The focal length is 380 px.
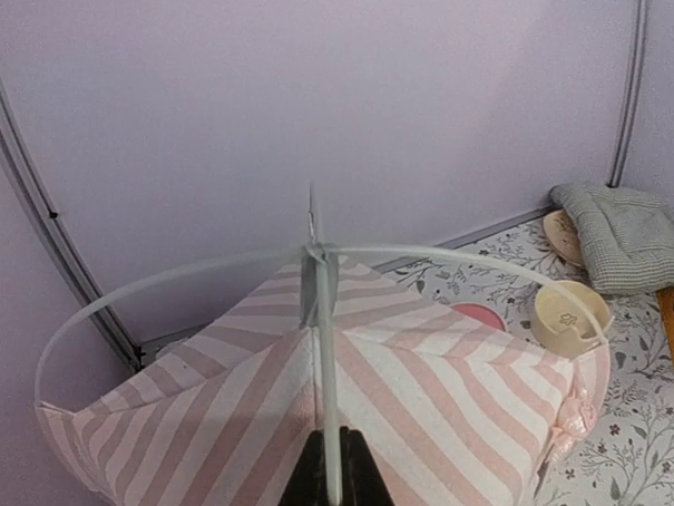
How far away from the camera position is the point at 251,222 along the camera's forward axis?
0.558 m

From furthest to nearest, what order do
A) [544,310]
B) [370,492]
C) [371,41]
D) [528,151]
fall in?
[528,151] > [544,310] > [371,41] > [370,492]

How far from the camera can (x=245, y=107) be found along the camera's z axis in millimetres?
460

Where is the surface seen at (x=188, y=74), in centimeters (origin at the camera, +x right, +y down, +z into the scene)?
(-18.2, -22.0, 40.9)

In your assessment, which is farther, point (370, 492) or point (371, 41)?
point (371, 41)

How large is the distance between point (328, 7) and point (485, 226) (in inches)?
20.48

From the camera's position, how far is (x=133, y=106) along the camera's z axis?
40.3cm

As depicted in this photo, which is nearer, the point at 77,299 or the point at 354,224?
the point at 77,299

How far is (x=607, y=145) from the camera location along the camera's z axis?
2.492 ft

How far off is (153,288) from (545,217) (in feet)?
2.421

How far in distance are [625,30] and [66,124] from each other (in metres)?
1.067

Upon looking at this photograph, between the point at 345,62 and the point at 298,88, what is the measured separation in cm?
7.5

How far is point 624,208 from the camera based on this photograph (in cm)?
63.7

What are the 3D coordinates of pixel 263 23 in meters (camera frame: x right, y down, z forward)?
(-0.090, -0.282, 0.405)

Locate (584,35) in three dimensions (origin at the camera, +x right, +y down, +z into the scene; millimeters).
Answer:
(492, -432, 559)

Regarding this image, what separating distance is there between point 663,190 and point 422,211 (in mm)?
656

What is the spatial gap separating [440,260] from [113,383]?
0.605 meters

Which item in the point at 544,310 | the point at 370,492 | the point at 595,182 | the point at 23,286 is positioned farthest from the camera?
the point at 595,182

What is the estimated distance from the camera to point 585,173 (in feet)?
2.555

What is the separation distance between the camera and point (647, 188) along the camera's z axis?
736mm

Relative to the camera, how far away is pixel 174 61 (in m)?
0.394

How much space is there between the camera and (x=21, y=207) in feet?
1.243

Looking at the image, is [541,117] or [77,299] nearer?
[77,299]
